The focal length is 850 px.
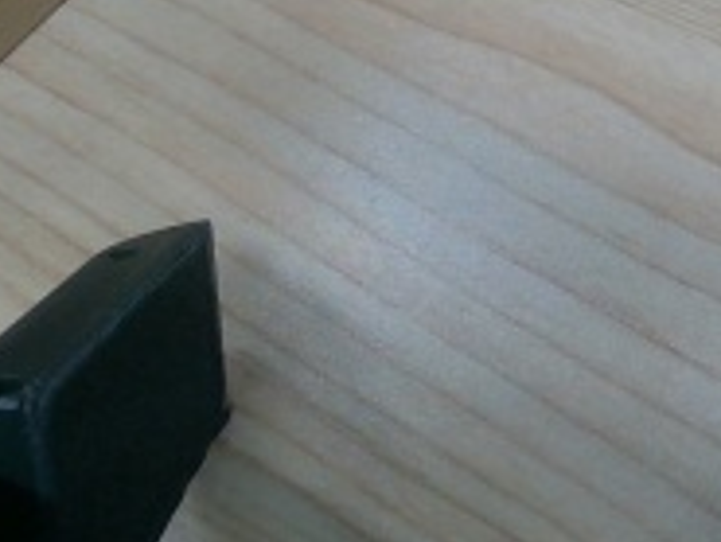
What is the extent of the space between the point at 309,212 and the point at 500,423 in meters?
0.039

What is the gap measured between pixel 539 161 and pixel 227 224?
1.74 inches

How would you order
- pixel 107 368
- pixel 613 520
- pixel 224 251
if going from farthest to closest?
pixel 224 251 → pixel 613 520 → pixel 107 368

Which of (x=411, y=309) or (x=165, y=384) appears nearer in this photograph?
(x=165, y=384)

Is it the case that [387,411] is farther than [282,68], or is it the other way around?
[282,68]

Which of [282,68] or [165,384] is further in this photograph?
[282,68]

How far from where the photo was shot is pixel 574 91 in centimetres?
12.2

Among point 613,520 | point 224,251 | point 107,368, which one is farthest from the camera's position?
point 224,251

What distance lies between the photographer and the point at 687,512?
9.5 cm

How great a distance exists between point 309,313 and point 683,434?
1.93 inches

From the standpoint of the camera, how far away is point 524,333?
10.7 cm

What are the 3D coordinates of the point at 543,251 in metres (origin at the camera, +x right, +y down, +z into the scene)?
(0.025, -0.003, 0.111)

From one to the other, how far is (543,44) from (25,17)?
3.17 inches

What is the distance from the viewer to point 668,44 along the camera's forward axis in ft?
0.406

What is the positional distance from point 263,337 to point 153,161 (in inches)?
1.28

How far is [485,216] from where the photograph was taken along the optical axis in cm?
11.5

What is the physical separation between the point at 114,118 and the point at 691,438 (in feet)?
0.302

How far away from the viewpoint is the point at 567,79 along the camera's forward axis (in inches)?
4.84

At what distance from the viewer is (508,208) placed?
0.115 meters

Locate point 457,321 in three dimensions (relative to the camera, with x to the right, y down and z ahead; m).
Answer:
(0.013, 0.006, 0.108)

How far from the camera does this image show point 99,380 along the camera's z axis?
67 mm

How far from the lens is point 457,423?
103 millimetres

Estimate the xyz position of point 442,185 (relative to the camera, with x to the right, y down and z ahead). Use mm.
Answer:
(12, -12, 118)
